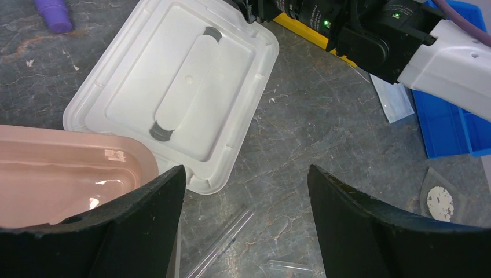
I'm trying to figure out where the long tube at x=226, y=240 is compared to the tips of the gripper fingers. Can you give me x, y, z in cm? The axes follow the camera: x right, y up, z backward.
-3.1, -12.4, -20.5

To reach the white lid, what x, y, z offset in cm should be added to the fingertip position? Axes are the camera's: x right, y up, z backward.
-10.3, 11.0, -21.8

